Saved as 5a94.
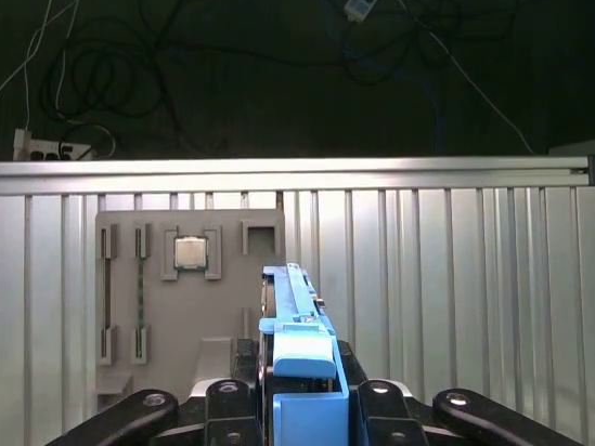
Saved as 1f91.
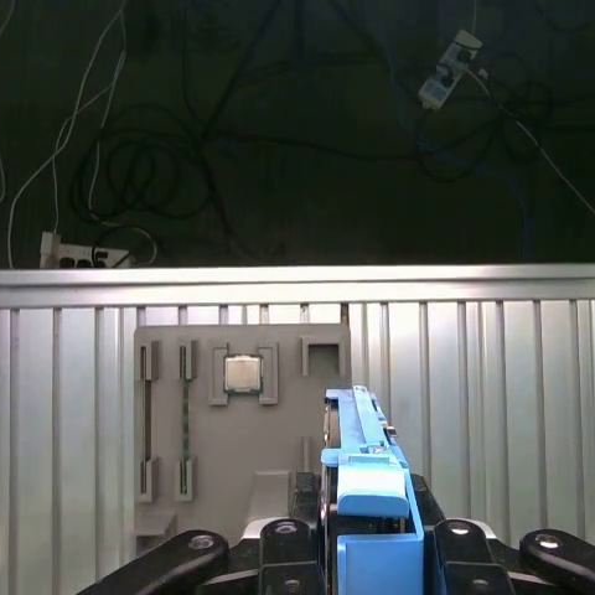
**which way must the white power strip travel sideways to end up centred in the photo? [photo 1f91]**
right

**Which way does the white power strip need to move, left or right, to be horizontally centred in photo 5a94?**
right

